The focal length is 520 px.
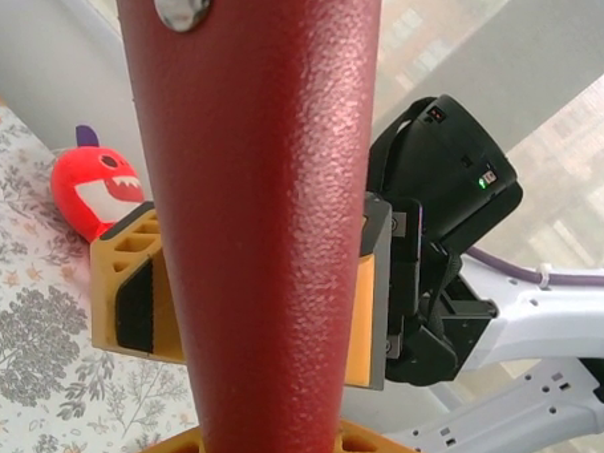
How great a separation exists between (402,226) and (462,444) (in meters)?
0.343

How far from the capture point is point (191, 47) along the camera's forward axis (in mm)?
45

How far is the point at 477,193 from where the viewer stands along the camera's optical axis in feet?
0.846

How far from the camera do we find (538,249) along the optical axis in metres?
0.753

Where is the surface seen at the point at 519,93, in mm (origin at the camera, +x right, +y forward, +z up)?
(284, 715, 173)

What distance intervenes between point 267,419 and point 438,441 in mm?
455

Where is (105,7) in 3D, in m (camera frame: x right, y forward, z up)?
(-0.285, 0.752, 0.318)

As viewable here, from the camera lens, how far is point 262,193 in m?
0.046

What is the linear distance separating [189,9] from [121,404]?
1.636 feet

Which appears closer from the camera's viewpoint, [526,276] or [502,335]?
[502,335]

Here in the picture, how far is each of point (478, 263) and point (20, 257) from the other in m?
0.430

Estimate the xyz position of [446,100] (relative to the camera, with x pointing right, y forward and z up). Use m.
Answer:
(0.069, 0.259, 0.060)

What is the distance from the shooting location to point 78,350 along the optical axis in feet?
1.585

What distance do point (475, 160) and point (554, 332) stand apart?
6.69 inches

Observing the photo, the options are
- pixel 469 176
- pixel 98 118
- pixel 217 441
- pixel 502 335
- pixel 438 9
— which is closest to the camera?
pixel 217 441

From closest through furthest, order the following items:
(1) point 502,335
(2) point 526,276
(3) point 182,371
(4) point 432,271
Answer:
(4) point 432,271
(1) point 502,335
(2) point 526,276
(3) point 182,371

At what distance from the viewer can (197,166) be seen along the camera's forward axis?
4.7 cm

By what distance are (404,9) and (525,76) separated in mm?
179

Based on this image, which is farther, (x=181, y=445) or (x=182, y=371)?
(x=182, y=371)

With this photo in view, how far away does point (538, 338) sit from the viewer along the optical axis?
0.351 m

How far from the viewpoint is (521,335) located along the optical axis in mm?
339

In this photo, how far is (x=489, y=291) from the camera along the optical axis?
33.6cm

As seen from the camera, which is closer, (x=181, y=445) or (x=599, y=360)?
(x=181, y=445)
